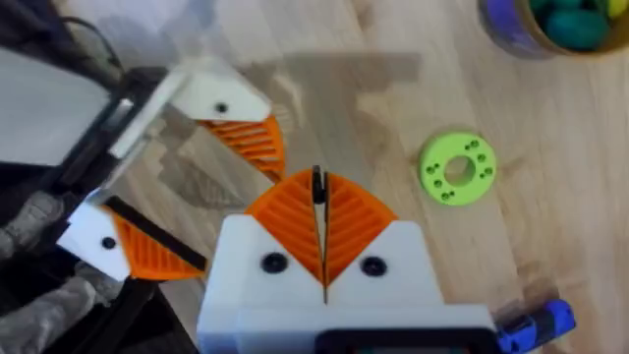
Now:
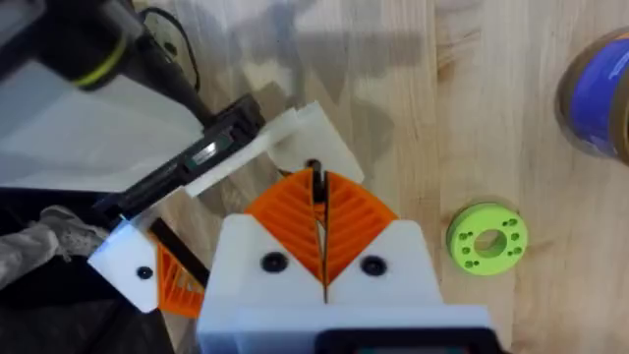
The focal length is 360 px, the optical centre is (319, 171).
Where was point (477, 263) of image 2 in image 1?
[452, 193]
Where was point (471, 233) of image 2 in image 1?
[437, 165]
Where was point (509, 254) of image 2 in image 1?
[481, 176]
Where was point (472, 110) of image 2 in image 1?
[403, 46]
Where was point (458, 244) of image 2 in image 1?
[429, 179]
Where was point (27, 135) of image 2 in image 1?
out of view
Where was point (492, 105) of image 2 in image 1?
[421, 36]
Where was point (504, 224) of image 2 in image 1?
[467, 148]
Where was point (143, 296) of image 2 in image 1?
[113, 265]
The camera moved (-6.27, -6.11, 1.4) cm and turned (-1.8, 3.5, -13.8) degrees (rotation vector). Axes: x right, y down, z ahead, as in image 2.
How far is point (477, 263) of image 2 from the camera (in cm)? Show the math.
Same point in image 1: (452, 193)
Lens distortion: small
Without the rotation = (452, 193) rotated by (1.8, -3.5, 13.8) degrees = (420, 209)
Parallax in x = 420 - 477 = -57 px
Pixels from centre = 420 - 319 = 101 px
Depth = (focal length * move right - pixels from centre * move ahead) / parallax = (360 * (-6.27) - 101 * 1.4) / (-57) = (-2257.2 - 141.4) / (-57) = -2398.6 / (-57) = 42.1 cm
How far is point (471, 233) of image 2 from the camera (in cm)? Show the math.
Same point in image 1: (437, 165)
Lens distortion: small
Without the rotation = (437, 165) rotated by (1.8, -3.5, 13.8) degrees = (413, 179)
Parallax in x = 413 - 471 = -58 px
Pixels from centre = 413 - 319 = 94 px
Depth = (focal length * move right - pixels from centre * move ahead) / parallax = (360 * (-6.27) - 94 * 1.4) / (-58) = (-2257.2 - 131.6) / (-58) = -2388.8 / (-58) = 41.2 cm
